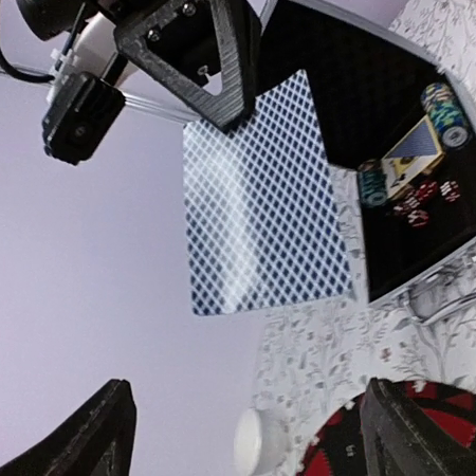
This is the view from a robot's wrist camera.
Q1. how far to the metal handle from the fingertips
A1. ~28.7 cm

